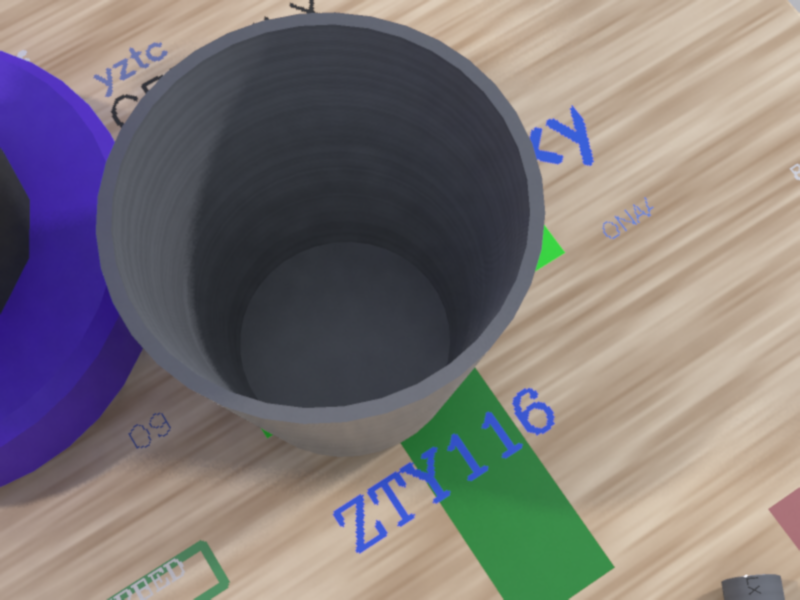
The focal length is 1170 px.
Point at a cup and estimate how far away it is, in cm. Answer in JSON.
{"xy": [322, 226], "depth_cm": 31.5}
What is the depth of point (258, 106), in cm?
26.4
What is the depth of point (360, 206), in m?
0.307
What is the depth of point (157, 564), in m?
0.298
